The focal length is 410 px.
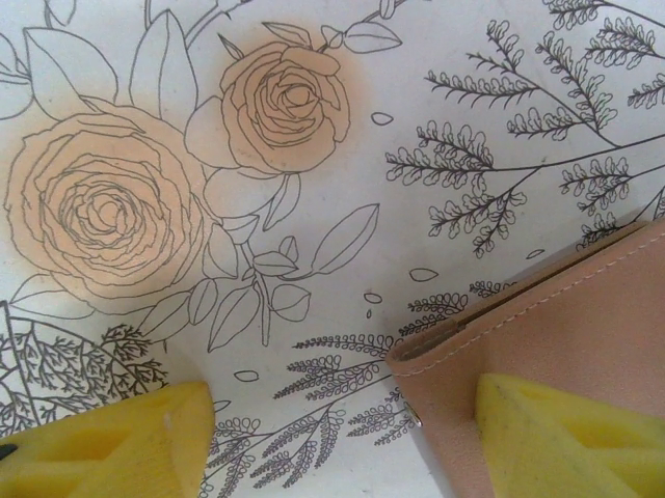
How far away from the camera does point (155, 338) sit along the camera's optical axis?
8.9 centimetres

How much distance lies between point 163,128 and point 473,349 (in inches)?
3.17

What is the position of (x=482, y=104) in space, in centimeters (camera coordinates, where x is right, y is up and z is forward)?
(3.3, 3.2, 9.0)

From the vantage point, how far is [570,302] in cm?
9.2

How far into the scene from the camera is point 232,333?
9.2 centimetres

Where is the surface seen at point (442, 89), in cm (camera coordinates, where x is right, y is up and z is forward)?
(2.3, 3.5, 8.8)

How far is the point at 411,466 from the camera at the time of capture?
0.108 m

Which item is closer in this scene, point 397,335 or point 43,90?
point 43,90

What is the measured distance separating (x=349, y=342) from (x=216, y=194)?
1.80 inches

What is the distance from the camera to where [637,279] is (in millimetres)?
93

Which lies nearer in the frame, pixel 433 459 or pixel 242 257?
pixel 242 257

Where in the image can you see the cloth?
[499, 62]

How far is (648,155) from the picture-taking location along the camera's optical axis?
3.91 inches

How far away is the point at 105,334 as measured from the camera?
0.087 metres

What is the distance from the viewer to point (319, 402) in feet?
0.326

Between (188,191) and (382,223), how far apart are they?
4.2 cm

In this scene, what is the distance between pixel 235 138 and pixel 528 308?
7.4 cm
